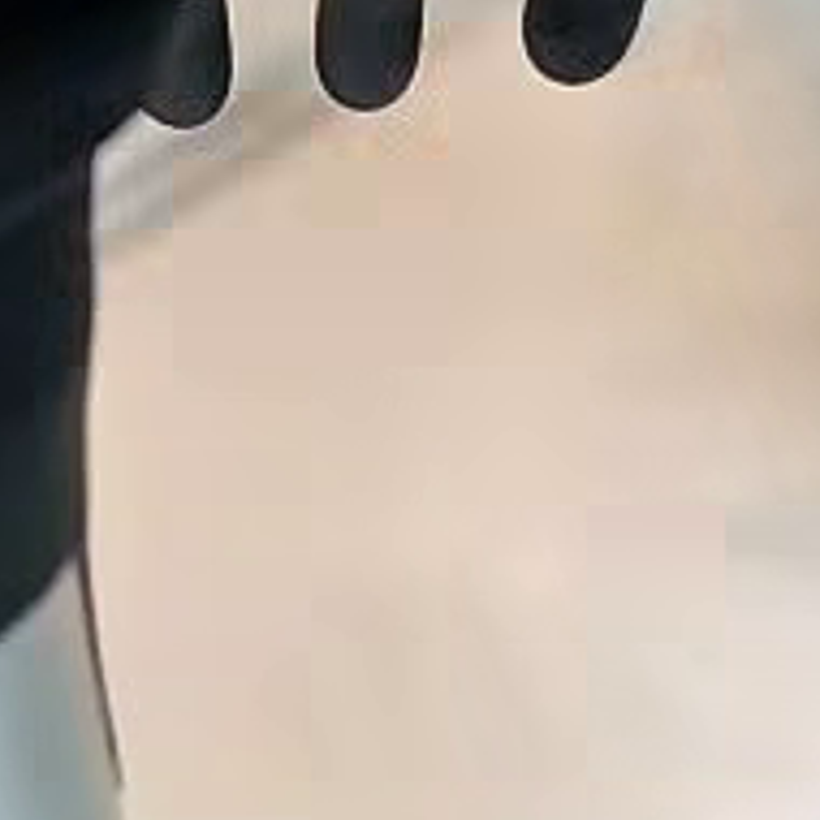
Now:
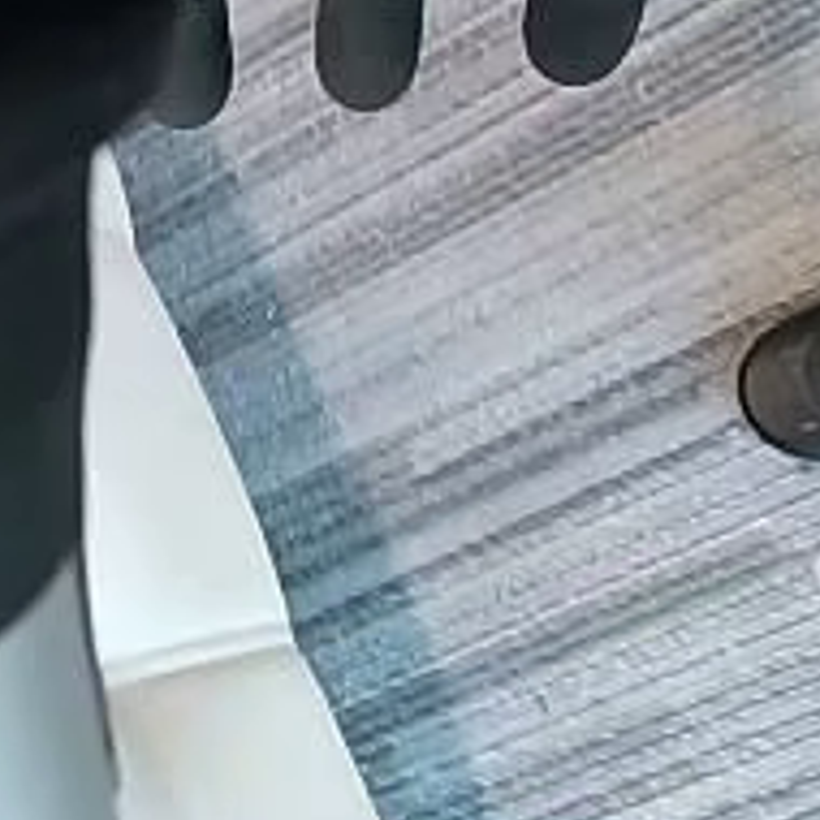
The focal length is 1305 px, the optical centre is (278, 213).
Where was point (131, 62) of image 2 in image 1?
on the gripper
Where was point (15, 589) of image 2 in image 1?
on the gripper
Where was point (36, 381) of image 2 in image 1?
on the gripper
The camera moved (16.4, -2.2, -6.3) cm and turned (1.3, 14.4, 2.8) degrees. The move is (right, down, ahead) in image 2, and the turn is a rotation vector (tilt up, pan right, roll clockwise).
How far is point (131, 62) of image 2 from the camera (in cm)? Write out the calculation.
Same point in image 1: it moves with the camera, so can't triangulate
Estimated depth ≈ 6.5 cm
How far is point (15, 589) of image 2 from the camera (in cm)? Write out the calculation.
Same point in image 1: it moves with the camera, so can't triangulate
Estimated depth ≈ 6.9 cm
